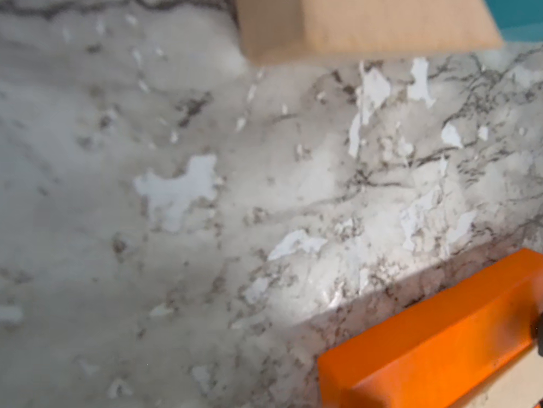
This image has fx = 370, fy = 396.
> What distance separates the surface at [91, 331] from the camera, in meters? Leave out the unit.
0.076
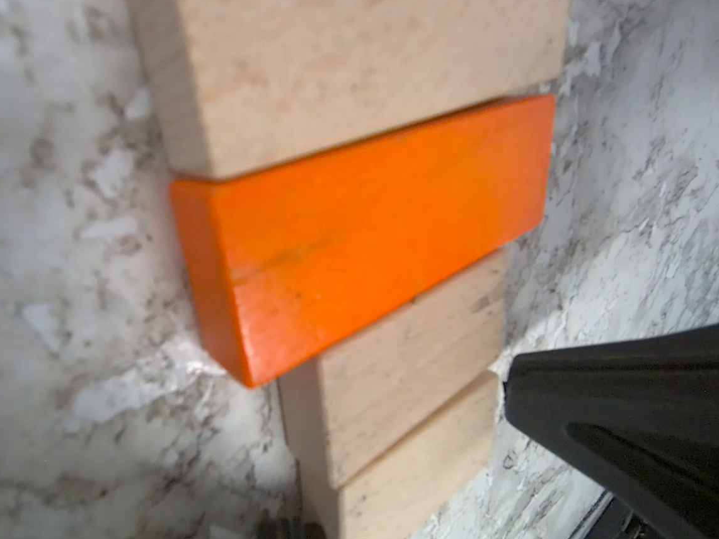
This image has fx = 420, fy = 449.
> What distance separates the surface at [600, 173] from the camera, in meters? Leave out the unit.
0.181
